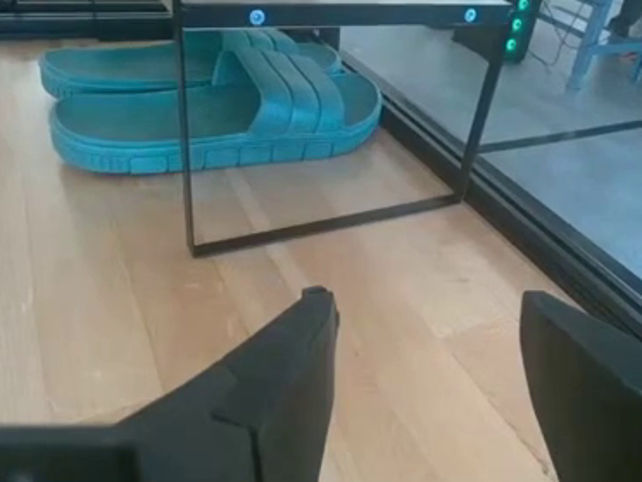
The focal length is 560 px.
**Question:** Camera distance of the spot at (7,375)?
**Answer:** 10.8 in

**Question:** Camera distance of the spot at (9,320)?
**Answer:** 11.8 in

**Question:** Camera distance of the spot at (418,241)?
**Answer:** 14.9 in

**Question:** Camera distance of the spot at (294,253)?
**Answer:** 14.2 in

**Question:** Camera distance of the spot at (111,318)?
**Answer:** 12.0 in

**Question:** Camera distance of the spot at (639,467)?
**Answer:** 2.6 in

